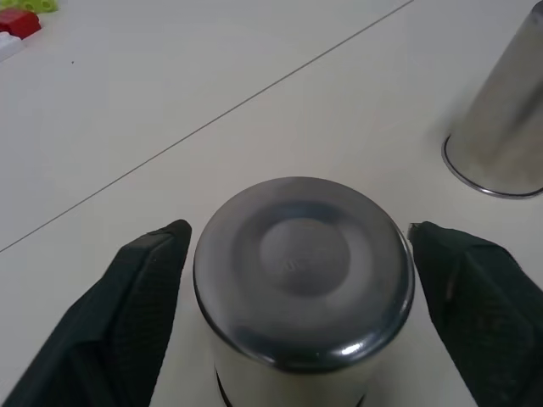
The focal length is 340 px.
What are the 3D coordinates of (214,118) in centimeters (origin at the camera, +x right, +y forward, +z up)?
(-4.0, 22.7, 5.8)

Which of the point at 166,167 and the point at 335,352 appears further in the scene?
the point at 166,167

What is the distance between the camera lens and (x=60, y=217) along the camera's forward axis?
0.180m

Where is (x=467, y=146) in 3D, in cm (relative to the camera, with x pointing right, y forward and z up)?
(10.8, 18.5, 3.2)

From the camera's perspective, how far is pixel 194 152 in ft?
0.679

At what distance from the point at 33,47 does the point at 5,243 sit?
0.228m

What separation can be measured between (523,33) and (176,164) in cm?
18.3

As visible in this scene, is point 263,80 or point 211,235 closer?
point 211,235

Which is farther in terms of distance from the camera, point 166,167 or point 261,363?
point 166,167

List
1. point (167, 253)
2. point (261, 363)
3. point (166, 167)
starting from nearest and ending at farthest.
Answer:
point (261, 363)
point (167, 253)
point (166, 167)

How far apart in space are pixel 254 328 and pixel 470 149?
175mm

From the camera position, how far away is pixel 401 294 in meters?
0.067

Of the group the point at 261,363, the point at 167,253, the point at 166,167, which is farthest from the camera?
the point at 166,167

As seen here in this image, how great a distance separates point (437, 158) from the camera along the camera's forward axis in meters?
0.203

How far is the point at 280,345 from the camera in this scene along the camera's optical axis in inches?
2.38

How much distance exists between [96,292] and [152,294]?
12 mm

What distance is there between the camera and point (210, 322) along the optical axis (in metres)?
0.063

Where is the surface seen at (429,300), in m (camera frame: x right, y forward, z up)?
(0.038, 0.081, -0.024)

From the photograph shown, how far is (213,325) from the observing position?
6.2 cm

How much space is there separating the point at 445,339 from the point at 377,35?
0.281 metres

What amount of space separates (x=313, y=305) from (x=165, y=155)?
0.167 m

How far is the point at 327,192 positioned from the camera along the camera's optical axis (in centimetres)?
8.0

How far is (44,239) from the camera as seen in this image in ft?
0.563
